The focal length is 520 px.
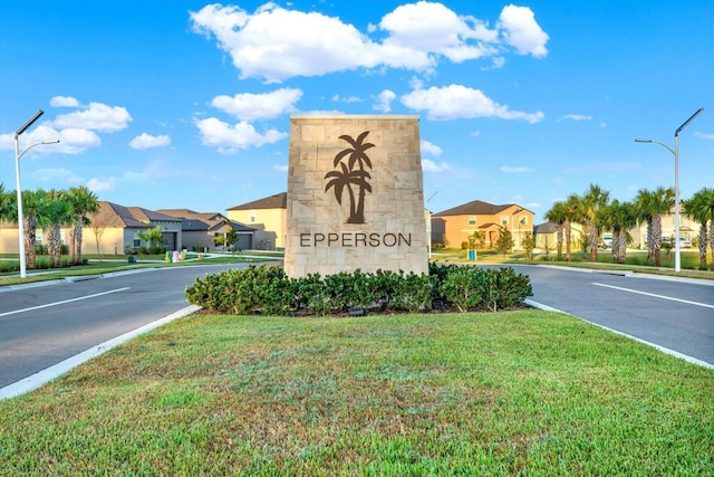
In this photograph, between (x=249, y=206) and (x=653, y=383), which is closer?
(x=653, y=383)

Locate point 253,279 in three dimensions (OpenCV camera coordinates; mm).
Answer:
(-2489, 996, 12445)

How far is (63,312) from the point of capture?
13.7 m

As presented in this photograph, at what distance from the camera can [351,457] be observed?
3.93 m

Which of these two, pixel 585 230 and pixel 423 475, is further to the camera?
pixel 585 230

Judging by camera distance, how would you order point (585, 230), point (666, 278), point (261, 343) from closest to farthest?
point (261, 343), point (666, 278), point (585, 230)

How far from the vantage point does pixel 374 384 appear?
572 centimetres

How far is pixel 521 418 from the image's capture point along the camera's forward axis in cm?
469

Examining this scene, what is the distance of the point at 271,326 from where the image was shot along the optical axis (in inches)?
383

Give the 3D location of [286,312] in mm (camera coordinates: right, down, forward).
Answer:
(-1617, 1680, 11773)

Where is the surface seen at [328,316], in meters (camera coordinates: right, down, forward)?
(-0.64, 1.75, 11.55)

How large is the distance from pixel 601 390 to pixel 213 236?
65752mm

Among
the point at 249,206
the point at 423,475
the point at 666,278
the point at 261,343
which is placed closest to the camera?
the point at 423,475

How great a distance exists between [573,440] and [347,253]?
10.3 meters

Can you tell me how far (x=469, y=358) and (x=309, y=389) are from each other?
2.46 meters

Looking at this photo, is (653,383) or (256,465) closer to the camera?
(256,465)

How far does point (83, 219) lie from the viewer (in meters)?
41.8

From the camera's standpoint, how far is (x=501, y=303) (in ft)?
40.9

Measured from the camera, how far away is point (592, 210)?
46.7 meters

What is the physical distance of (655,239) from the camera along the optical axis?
3884 cm

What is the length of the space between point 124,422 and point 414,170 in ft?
36.4

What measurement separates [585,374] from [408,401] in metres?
2.43

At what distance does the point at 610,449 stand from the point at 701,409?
1.65 m
